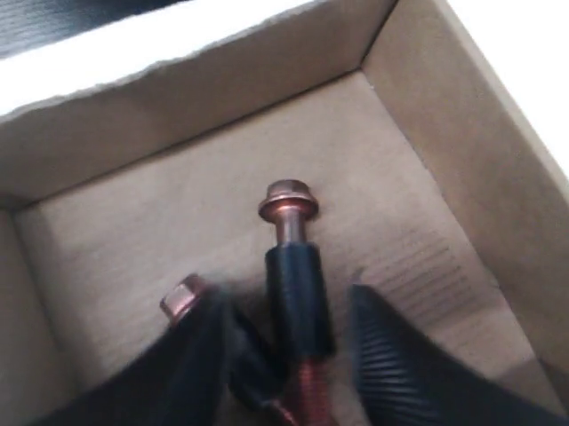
which is deeper pixel <393, 362> or pixel <65, 19> Pixel <65, 19>.
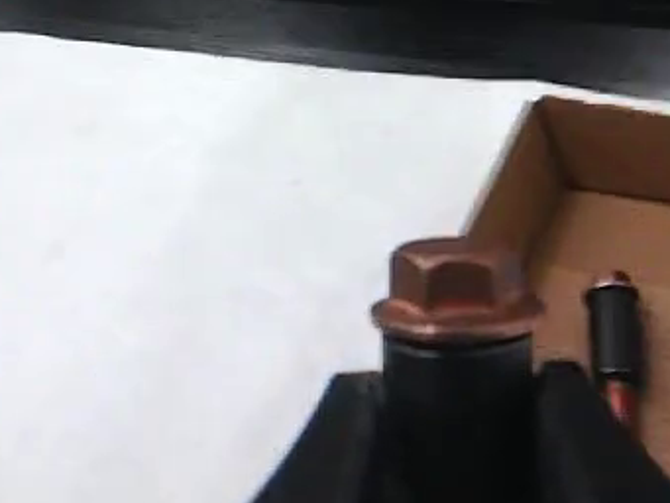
which is deeper pixel <148, 390> or pixel <614, 360> Pixel <148, 390>.
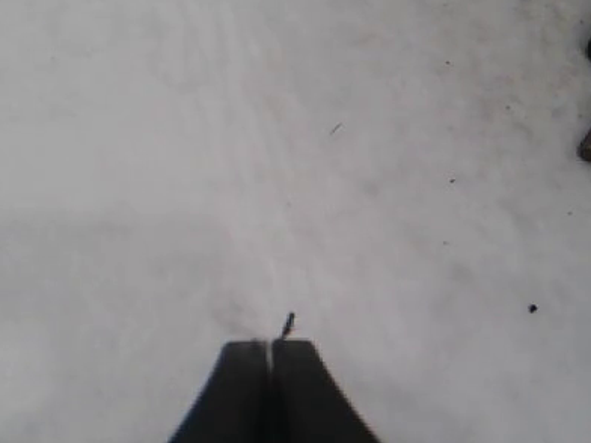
which is deeper pixel <26, 125> or pixel <187, 6> Pixel <187, 6>.
